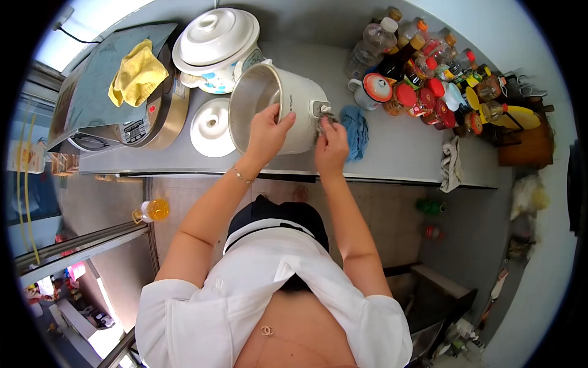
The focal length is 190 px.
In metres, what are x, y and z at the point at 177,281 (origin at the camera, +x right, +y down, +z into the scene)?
(-0.146, 0.116, 0.179)

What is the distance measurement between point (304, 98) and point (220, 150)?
30.9 centimetres

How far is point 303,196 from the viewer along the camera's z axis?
1.321m

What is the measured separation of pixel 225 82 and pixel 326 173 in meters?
0.359

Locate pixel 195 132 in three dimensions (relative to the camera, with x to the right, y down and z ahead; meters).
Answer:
(-0.303, -0.168, 0.497)

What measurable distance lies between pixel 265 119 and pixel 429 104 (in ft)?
1.744

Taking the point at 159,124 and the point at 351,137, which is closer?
the point at 159,124

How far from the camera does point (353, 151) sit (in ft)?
1.696

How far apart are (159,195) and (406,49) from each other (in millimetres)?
1758

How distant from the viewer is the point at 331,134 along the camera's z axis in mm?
346

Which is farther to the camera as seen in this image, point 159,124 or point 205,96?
point 205,96

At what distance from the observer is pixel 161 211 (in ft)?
3.992

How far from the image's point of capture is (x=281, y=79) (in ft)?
0.957

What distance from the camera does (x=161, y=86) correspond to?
310 mm

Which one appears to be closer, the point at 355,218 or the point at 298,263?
the point at 298,263

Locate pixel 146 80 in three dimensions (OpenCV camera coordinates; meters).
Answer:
(-0.341, -0.246, 0.274)

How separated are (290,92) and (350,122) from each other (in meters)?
0.260

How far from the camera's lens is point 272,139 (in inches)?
11.14

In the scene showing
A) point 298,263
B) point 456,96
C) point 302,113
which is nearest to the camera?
point 298,263

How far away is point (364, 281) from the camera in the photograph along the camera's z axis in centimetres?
28.2

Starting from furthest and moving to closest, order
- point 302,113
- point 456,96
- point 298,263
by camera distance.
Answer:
point 456,96 → point 302,113 → point 298,263

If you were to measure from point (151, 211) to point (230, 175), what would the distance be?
4.474 ft

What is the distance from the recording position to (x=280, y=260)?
235mm
